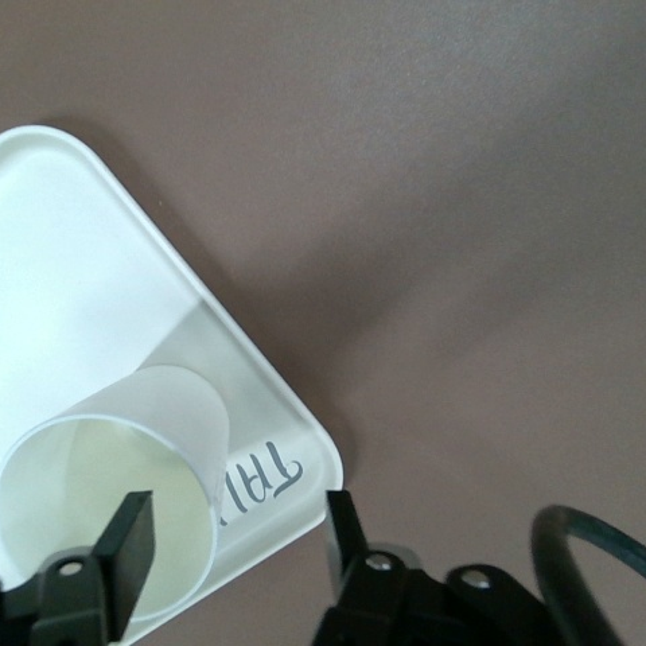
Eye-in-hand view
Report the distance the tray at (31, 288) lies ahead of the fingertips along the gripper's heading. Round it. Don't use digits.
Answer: Eight centimetres
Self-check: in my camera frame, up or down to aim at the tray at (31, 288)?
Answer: Up
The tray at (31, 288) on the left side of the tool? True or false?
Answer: True
